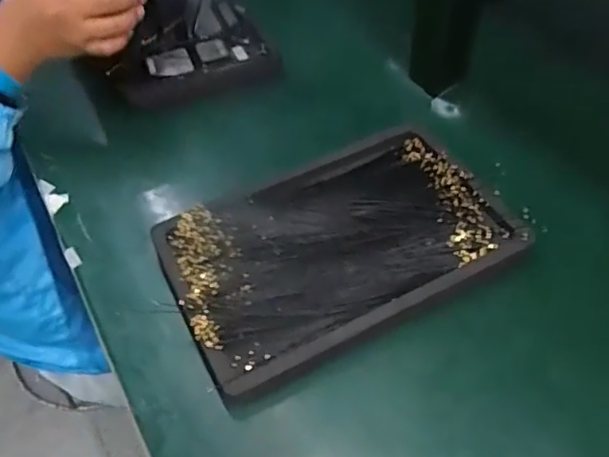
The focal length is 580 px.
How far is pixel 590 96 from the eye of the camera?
653 millimetres

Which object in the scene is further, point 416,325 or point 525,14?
point 525,14

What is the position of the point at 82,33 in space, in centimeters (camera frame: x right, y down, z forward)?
(-18.9, -16.5, 48.9)

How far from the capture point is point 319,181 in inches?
18.49

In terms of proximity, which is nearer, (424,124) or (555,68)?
(424,124)

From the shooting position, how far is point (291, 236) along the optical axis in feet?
1.412

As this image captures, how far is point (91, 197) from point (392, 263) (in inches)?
10.39

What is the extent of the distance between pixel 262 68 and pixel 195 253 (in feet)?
0.771

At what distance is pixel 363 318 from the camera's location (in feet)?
1.272

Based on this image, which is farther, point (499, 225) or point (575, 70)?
point (575, 70)

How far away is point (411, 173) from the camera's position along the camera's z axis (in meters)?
0.466

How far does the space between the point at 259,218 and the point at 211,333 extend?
3.97 inches

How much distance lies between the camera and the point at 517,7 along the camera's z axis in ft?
2.351

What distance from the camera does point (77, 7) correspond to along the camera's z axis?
483 mm

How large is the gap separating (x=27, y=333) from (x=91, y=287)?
42.6cm

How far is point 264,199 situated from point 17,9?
0.260m

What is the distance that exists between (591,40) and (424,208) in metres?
0.392

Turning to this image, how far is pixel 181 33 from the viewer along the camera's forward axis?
1.954 feet

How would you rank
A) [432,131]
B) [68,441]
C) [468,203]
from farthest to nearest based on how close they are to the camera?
[68,441]
[432,131]
[468,203]

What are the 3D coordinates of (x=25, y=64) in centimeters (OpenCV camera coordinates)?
(-23.7, -13.9, 48.9)

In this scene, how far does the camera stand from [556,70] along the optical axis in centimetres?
67.9

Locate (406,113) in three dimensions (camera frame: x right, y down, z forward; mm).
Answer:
(93, -105, 528)

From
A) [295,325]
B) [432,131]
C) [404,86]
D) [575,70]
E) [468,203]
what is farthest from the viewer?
[575,70]
